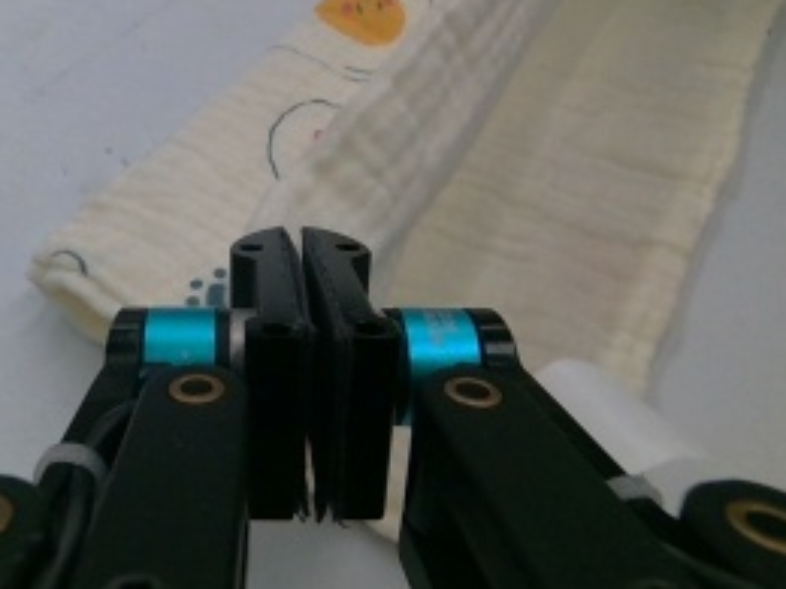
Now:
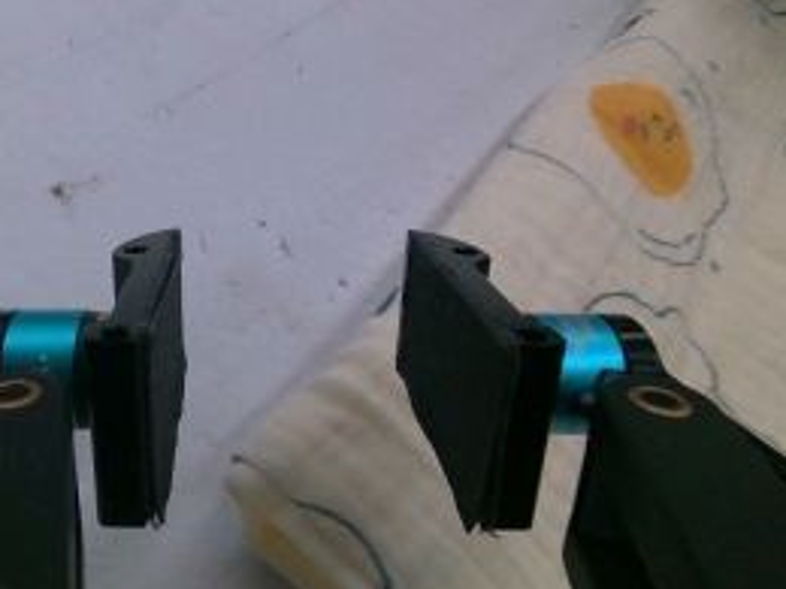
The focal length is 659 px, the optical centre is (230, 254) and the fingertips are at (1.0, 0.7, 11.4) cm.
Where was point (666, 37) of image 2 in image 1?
out of view
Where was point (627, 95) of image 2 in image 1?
out of view
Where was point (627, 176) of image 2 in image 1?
[344, 44]
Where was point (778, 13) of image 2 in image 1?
out of view
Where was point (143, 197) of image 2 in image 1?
[22, 149]
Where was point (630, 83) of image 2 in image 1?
out of view
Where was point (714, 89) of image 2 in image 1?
out of view
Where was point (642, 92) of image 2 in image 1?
out of view
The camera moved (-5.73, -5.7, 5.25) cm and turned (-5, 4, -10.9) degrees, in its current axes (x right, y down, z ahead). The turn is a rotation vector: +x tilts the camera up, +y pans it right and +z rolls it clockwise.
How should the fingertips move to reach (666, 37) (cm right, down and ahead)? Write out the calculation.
Same point in image 1: out of view, so can't triangulate
Depth ≈ 21.5 cm
Right of the camera ≈ 14.4 cm
Down from the camera ≈ -7.2 cm
Offset = (right, down, depth) − fingertips = (14.4, -7.2, 21.5) − (1.0, 0.7, 11.4) = (13.4, -7.9, 10.1) cm
Between the fingers? no
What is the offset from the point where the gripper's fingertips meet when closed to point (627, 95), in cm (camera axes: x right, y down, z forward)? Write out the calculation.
Same point in image 1: out of view, so can't triangulate
Depth ≈ 19.7 cm
Right of the camera = (x − centre x) × depth ÷ focal length = (627 − 230) × 19.7 ÷ 659 = 11.9 cm
Down from the camera = (y − centre y) × depth ÷ focal length = (95 − 254) × 19.7 ÷ 659 = -4.8 cm
Offset = (right, down, depth) − fingertips = (11.9, -4.8, 19.7) − (1.0, 0.7, 11.4) = (10.9, -5.5, 8.3) cm
Between the fingers? no
